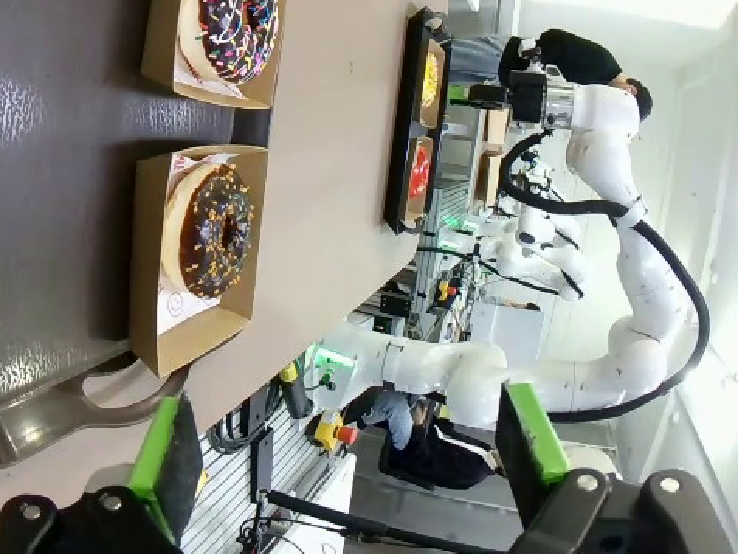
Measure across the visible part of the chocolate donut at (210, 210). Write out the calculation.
Actual span ≈ 9.0 cm
Edge pixels: (200, 297), (215, 164)
Span in pixels = √((215 − 200)² + (297 − 164)²) = 134 px
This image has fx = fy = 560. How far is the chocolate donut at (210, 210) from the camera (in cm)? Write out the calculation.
Depth = focal length × actual span / span in pixels = 560 × 9.0 / 134 = 37.6 cm
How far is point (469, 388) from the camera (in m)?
1.016
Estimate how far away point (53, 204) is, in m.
0.269
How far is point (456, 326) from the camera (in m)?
2.896
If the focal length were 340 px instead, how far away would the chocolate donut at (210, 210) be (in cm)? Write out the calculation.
Depth = focal length × actual span / span in pixels = 340 × 9.0 / 134 = 22.8 cm
